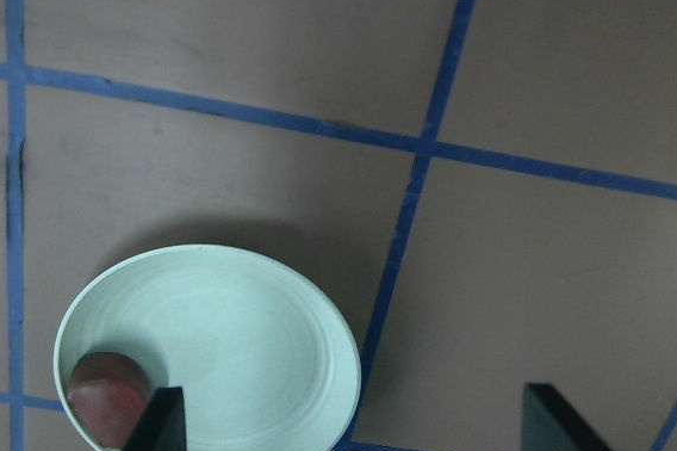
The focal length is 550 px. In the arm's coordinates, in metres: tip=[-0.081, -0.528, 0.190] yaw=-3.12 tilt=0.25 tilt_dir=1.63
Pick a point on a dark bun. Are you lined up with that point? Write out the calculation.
Dark bun: pixel (107, 388)
Where the gripper would land: (323, 183)
Offset right in the picture ≈ -0.137 m
Offset up in the picture ≈ -0.121 m
Picture right, in the arm's axes = (cos(yaw), sin(yaw)) = (cos(-3.12), sin(-3.12)) = (-1.000, -0.022)
Picture up, in the arm's axes = (-sin(yaw), cos(yaw)) = (0.022, -1.000)
Move = offset right × picture right + offset up × picture up = -0.137 × (-1.000, -0.022) + (-0.121) × (0.022, -1.000) = (0.134, 0.124) m
Target = tip + move = (-0.081, -0.528) + (0.134, 0.124) = (0.053, -0.404) m
Distance to move = √(0.134² + 0.124²) = 0.183 m
Lined up (within 0.02 m)? 0.183 ≥ 0.02, so no
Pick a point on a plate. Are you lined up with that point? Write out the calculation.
Plate: pixel (231, 353)
Where the gripper would land: (323, 183)
Offset right in the picture ≈ -0.064 m
Offset up in the picture ≈ -0.124 m
Picture right, in the arm's axes = (cos(yaw), sin(yaw)) = (cos(-3.12), sin(-3.12)) = (-1.000, -0.022)
Picture up, in the arm's axes = (-sin(yaw), cos(yaw)) = (0.022, -1.000)
Move = offset right × picture right + offset up × picture up = -0.064 × (-1.000, -0.022) + (-0.124) × (0.022, -1.000) = (0.061, 0.125) m
Target = tip + move = (-0.081, -0.528) + (0.061, 0.125) = (-0.020, -0.403) m
Distance to move = √(0.061² + 0.125²) = 0.139 m
Lined up (within 0.02 m)? 0.139 ≥ 0.02, so no
